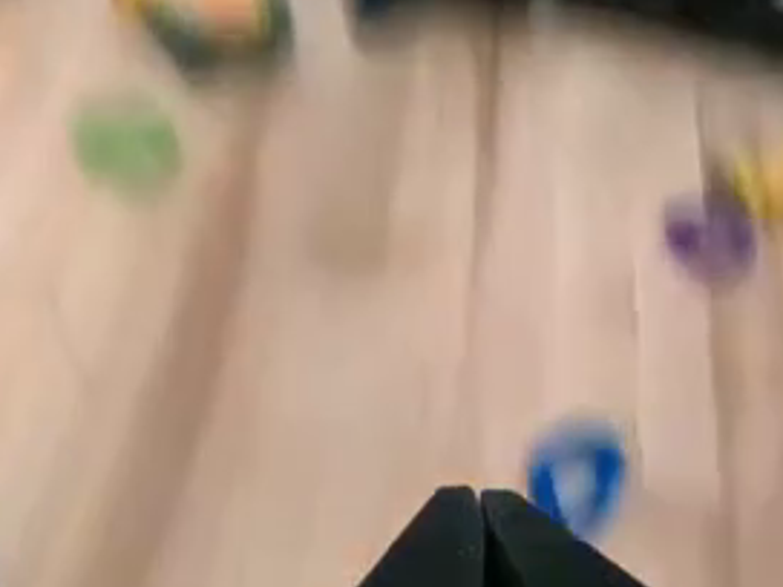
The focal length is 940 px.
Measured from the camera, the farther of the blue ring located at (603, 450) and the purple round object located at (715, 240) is the purple round object.
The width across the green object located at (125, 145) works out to 2.1 in.
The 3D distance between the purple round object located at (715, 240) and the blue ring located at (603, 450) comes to 6.7 in.
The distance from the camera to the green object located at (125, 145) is 19.5 in.
